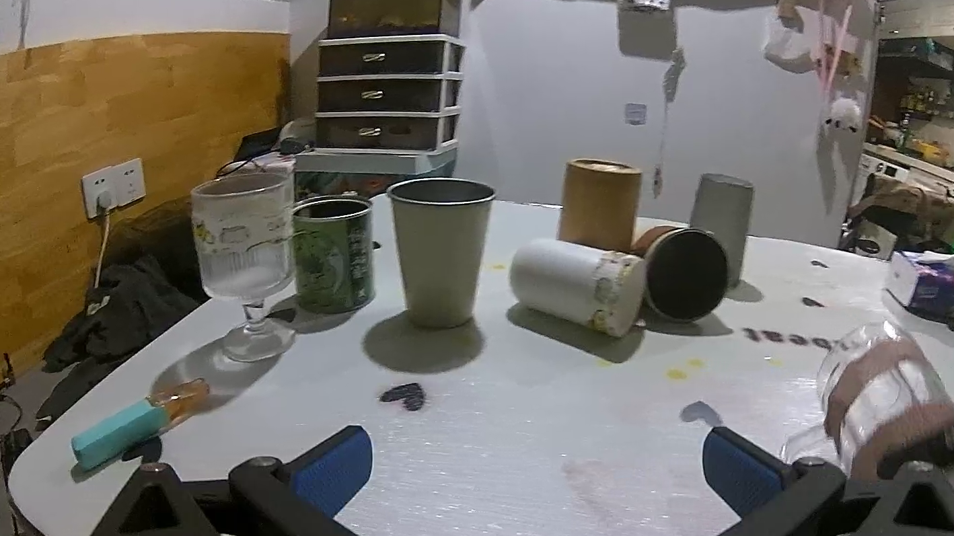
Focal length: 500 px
(1) Scanning the picture right to left like Arabic text, which would you reach first, the tissue pack or the white cup near column 596, row 288?
Solution: the tissue pack
(2) Suppose the grey cup near column 438, row 216 stays put and the tissue pack is blown away from it. Would the tissue pack drift to the right in the photo?
Solution: yes
(3) In image coordinates where x increases rightward, what sign, positive or negative, does the horizontal displacement from the grey cup near column 438, row 216 to the white cup near column 596, row 288 have?
Solution: positive
